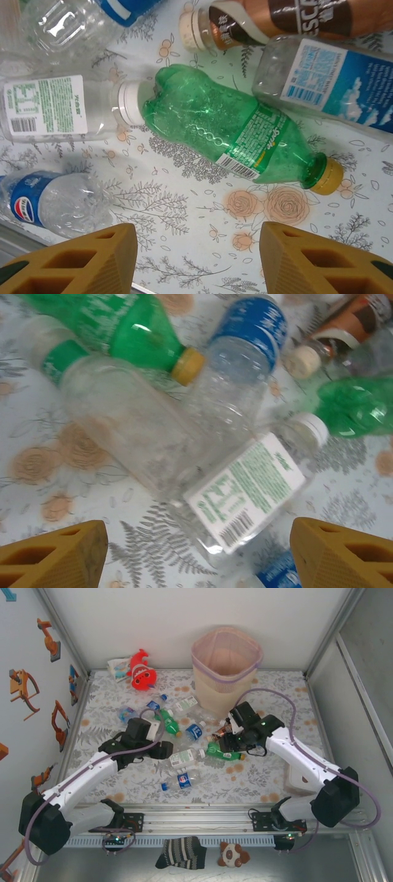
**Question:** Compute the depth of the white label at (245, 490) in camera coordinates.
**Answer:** Around 19.2 centimetres

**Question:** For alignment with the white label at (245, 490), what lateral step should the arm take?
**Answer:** Right by 3.8 centimetres

